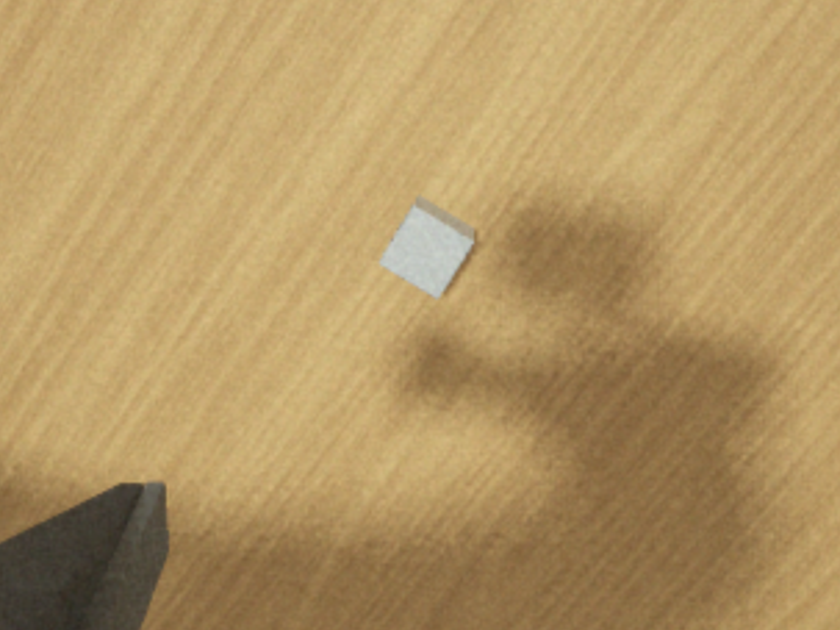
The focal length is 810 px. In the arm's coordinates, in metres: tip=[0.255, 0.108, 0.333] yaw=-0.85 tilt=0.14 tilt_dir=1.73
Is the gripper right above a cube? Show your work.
Cube: pixel (428, 248)
Where the gripper would land: (483, 184)
Error right in the image ≈ -0.021 m
Error up in the image ≈ -0.020 m
Image right, in the arm's axes = (cos(yaw), sin(yaw)) = (cos(-0.85), sin(-0.85)) = (0.660, -0.751)
Image up, in the arm's axes = (-sin(yaw), cos(yaw)) = (0.751, 0.660)
Move = error right * image right + error up * image up = -0.021 * (0.660, -0.751) + (-0.020) * (0.751, 0.660) = (-0.029, 0.003) m
New position = tip + move = (0.255, 0.108) + (-0.029, 0.003) = (0.226, 0.111) m
Distance to move = sqrt((-0.029)^2 + 0.003^2) = 0.029 m
Lined up (within 0.02 m)? 0.029 >= 0.02, so no
